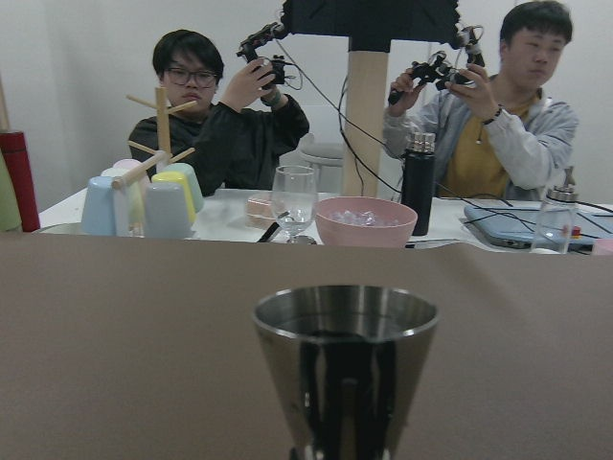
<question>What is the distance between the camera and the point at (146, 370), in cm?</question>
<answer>around 36.8 centimetres</answer>
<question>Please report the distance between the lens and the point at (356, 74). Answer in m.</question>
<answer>around 1.144 metres</answer>
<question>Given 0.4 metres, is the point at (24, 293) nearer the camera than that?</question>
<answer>no</answer>
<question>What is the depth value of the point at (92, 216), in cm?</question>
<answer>around 69.8 centimetres</answer>
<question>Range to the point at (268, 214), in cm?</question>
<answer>around 100.3 centimetres</answer>
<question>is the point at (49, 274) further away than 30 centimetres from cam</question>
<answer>yes</answer>
